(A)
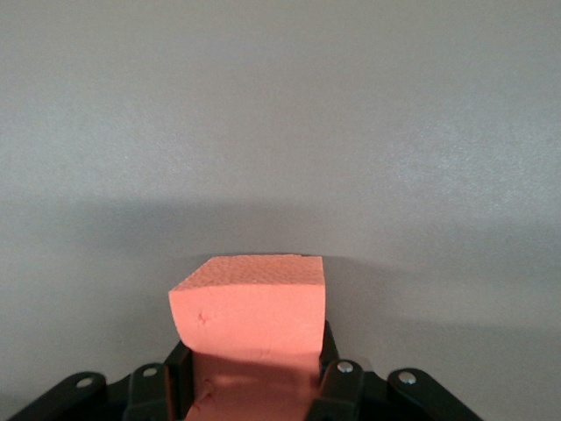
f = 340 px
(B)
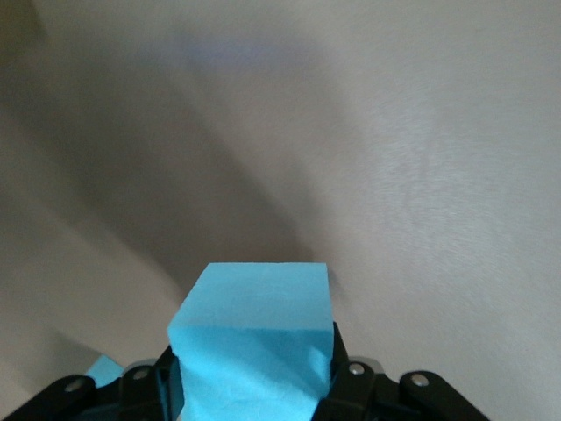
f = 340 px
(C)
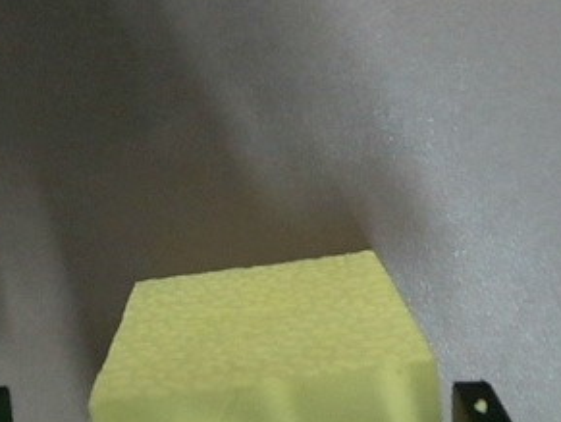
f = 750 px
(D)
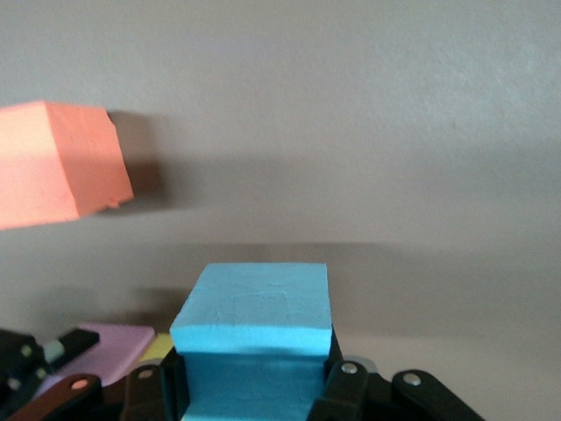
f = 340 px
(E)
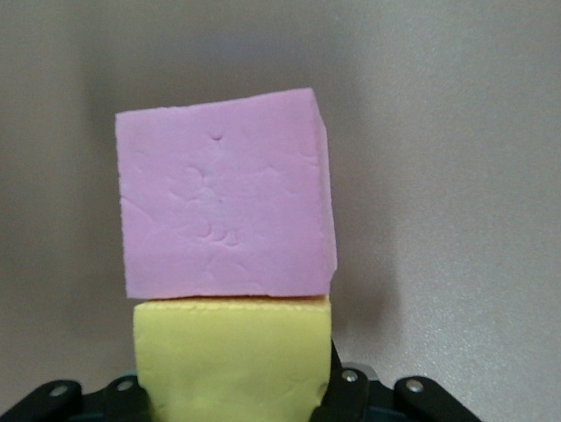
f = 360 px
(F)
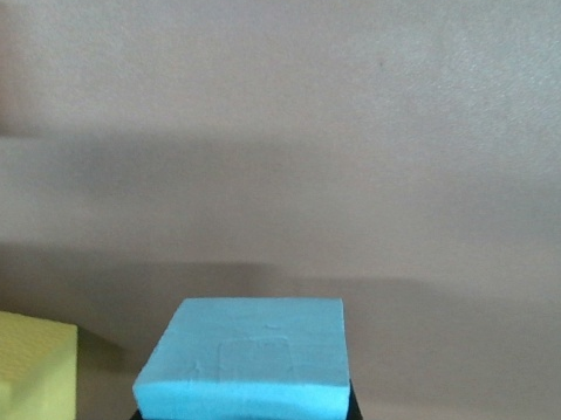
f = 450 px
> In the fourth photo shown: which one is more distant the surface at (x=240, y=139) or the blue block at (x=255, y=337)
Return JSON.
{"answer": "surface at (x=240, y=139)"}
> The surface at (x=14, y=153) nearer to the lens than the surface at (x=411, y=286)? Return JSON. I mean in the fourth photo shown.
{"answer": true}
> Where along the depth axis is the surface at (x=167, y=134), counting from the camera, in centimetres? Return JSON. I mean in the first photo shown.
{"answer_cm": 20.1}
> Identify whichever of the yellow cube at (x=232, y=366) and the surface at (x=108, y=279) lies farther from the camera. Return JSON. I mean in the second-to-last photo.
{"answer": "surface at (x=108, y=279)"}
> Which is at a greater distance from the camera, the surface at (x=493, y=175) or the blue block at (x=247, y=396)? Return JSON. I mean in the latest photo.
{"answer": "surface at (x=493, y=175)"}
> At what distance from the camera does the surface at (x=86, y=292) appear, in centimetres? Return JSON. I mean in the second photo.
{"answer_cm": 20.1}
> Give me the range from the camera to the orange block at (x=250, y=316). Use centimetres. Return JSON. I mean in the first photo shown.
{"answer_cm": 12.1}
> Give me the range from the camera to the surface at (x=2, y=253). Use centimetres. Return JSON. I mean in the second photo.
{"answer_cm": 19.9}
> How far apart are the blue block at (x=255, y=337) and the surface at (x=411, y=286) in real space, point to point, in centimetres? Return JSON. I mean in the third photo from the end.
{"answer_cm": 14.9}
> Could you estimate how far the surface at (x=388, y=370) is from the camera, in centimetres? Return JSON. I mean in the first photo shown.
{"answer_cm": 19.1}
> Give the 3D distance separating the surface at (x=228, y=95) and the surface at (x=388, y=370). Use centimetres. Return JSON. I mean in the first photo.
{"answer_cm": 18.2}
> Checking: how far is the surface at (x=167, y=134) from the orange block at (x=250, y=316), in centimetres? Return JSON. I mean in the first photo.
{"answer_cm": 12.8}
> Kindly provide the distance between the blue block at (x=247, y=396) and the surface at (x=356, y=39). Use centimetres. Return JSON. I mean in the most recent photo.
{"answer_cm": 16.3}
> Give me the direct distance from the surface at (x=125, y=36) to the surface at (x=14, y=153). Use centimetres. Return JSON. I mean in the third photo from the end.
{"answer_cm": 9.8}
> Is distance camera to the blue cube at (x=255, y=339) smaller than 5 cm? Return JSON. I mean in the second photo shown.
{"answer": false}
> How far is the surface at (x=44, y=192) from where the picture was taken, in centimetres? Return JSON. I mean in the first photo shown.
{"answer_cm": 21.3}
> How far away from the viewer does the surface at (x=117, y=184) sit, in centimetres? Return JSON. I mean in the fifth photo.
{"answer_cm": 17.6}
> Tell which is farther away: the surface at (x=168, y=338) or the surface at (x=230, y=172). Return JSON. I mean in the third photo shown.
{"answer": "surface at (x=230, y=172)"}
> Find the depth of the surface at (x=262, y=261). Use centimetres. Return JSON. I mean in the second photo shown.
{"answer_cm": 18.5}
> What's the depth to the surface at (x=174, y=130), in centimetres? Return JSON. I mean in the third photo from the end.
{"answer_cm": 22.3}
